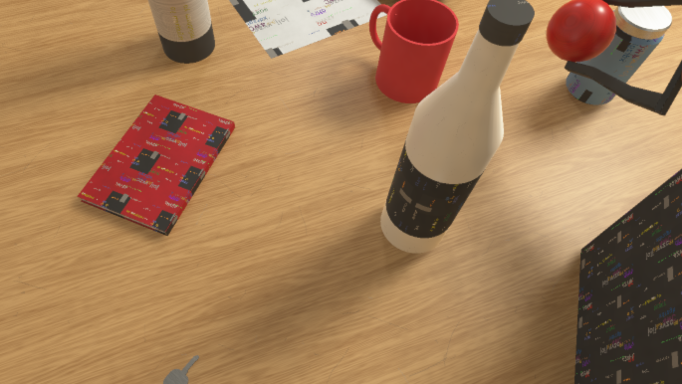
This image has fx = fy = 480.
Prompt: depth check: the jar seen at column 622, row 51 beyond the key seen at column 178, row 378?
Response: yes

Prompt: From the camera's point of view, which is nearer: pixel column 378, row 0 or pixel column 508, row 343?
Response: pixel column 508, row 343

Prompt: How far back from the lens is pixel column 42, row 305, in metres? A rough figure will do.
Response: about 0.49 m

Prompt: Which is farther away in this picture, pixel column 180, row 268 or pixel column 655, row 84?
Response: pixel column 655, row 84

